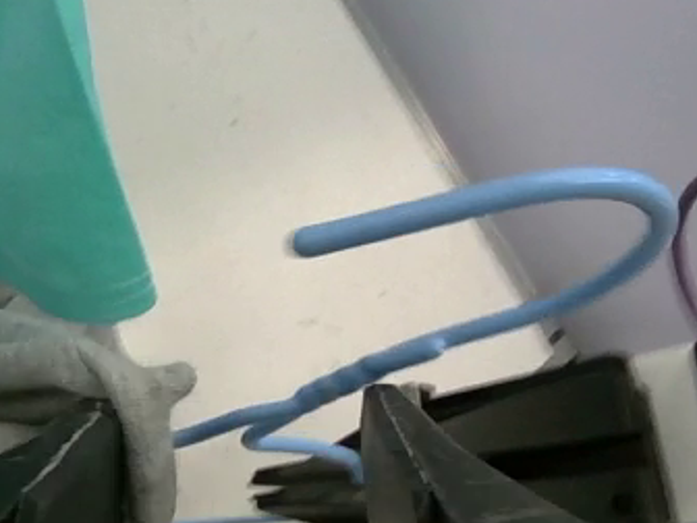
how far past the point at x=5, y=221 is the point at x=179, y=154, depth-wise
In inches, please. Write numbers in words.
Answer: thirteen inches
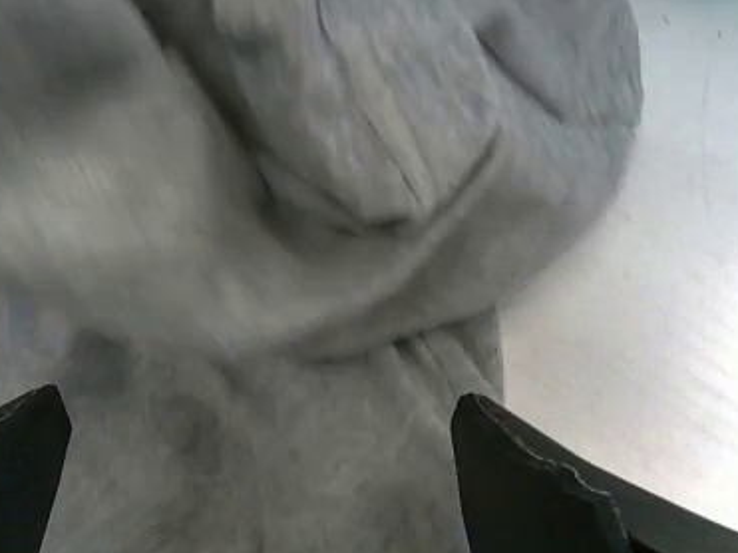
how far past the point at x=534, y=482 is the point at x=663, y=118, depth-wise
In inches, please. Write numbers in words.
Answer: four inches
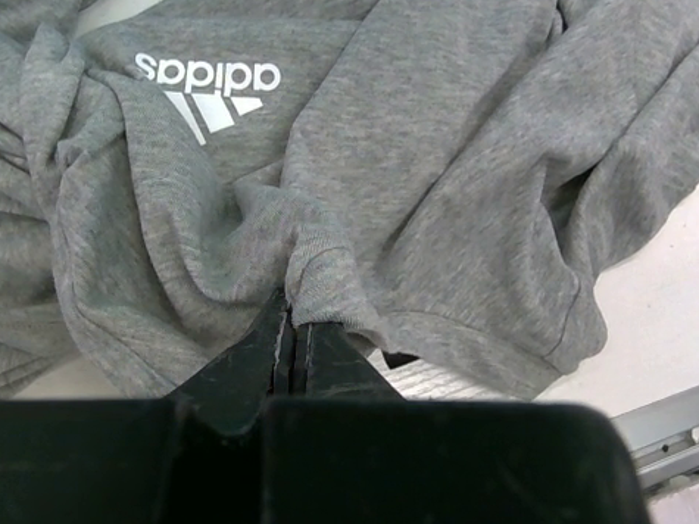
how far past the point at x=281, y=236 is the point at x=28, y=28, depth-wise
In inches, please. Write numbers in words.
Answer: three inches
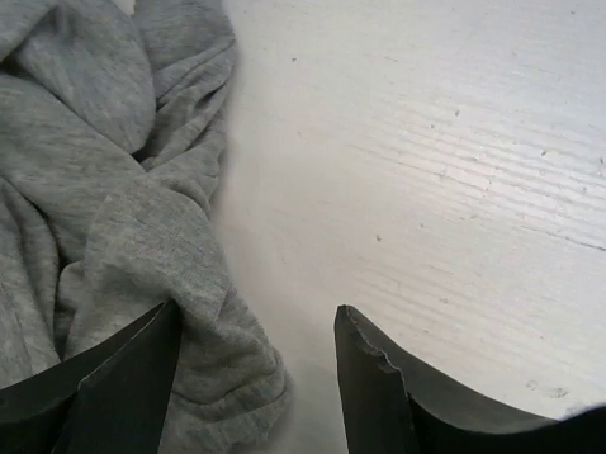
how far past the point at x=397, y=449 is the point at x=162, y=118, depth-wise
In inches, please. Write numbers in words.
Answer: four inches
